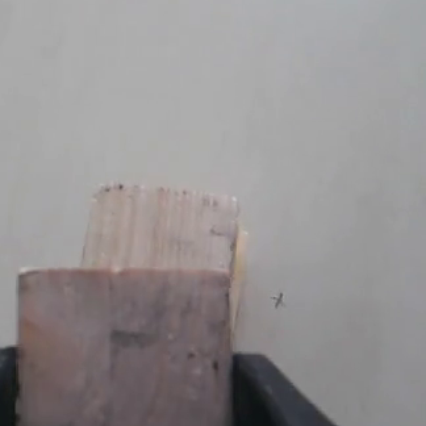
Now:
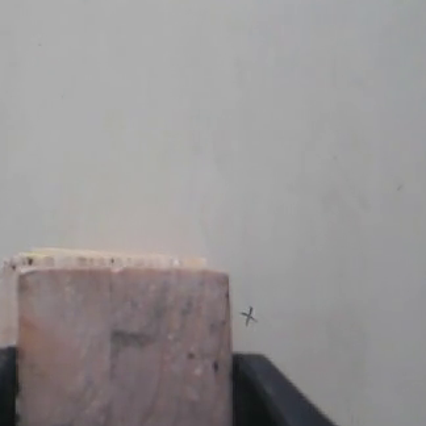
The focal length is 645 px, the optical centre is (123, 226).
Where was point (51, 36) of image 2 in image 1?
[128, 41]
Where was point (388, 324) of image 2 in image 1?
[403, 321]
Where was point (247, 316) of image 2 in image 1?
[277, 300]
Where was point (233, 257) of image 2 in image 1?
[269, 247]
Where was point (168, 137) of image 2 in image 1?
[222, 137]
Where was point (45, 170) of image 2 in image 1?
[110, 155]
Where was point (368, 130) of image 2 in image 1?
[403, 149]
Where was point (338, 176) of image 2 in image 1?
[371, 187]
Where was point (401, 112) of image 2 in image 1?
out of view
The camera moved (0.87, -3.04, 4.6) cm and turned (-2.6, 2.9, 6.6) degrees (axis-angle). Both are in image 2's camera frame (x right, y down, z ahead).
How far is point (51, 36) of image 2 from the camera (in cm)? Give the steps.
Same point in image 1: (128, 41)
Lens distortion: small
Corrected for the turn = (128, 41) rotated by (2.6, -2.9, -6.6) degrees = (72, 11)
Parallax in y = 11 - 36 = -25 px
Pixels from centre = 11 - 226 = -215 px
Depth = (focal length * move down - pixels from centre * move ahead) / parallax = (645 * (-3.04) - (-215) * 4.6) / (-25) = (-1960.8 - (-989)) / (-25) = -971.8 / (-25) = 38.9 cm
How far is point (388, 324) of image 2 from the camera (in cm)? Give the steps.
Same point in image 1: (403, 321)
Lens distortion: small
Corrected for the turn = (403, 321) rotated by (2.6, -2.9, -6.6) degrees = (371, 260)
Parallax in y = 260 - 324 = -64 px
Pixels from centre = 260 - 226 = 34 px
Depth = (focal length * move down - pixels from centre * move ahead) / parallax = (645 * (-3.04) - 34 * 4.6) / (-64) = (-1960.8 - 156.4) / (-64) = -2117.2 / (-64) = 33.1 cm
